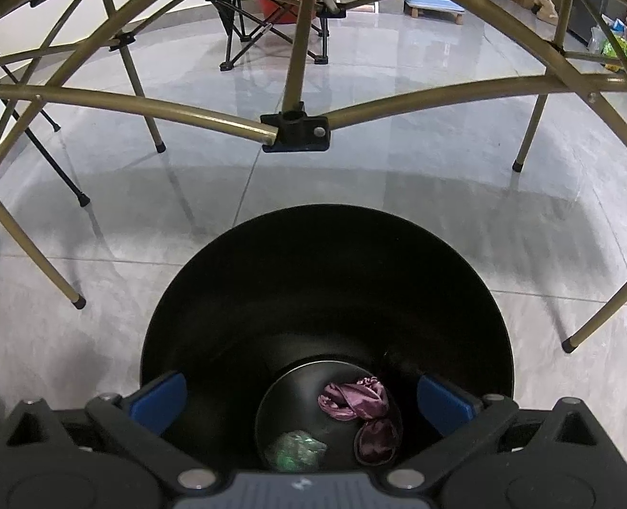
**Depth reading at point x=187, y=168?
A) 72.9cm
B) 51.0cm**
A)

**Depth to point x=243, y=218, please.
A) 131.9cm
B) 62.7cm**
B)

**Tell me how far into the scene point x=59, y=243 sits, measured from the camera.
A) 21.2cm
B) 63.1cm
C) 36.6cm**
B)

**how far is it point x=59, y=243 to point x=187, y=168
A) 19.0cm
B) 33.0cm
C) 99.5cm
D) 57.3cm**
B)

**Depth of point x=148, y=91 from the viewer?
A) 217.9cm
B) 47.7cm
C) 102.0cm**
C)

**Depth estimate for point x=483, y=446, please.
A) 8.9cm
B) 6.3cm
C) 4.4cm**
B)

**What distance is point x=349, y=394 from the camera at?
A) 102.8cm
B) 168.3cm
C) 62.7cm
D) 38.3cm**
D)

